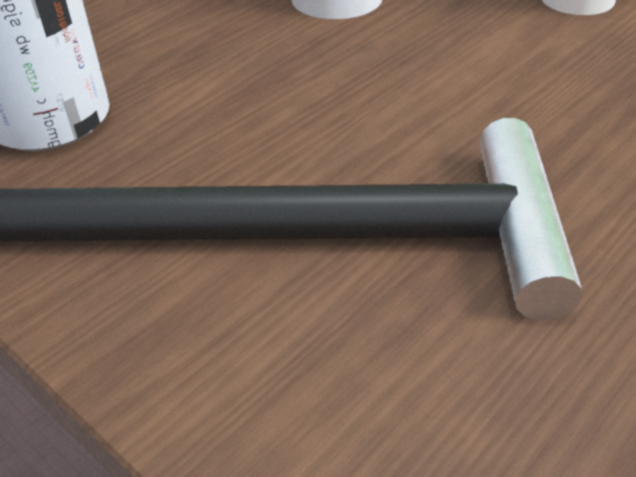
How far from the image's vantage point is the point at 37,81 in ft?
1.245

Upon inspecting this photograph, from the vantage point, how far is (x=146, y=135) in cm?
42.1

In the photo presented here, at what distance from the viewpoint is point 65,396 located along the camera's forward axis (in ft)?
0.963

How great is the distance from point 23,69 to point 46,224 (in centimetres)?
8.7

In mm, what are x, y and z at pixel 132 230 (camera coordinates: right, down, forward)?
(-85, -4, 342)

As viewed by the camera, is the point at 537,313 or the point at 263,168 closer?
the point at 537,313

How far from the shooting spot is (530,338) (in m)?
0.307

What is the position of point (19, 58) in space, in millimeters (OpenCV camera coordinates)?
(-147, -89, 368)

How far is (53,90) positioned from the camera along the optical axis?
0.387 meters

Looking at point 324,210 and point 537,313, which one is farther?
point 324,210

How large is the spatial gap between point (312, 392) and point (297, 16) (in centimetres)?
31.3

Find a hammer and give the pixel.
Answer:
(336, 216)

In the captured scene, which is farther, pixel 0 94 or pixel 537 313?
pixel 0 94

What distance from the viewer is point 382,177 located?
0.387 m

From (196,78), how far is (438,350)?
0.250 meters

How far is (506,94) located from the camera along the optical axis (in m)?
0.439

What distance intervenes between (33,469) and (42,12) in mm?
1044

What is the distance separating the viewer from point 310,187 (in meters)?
0.343
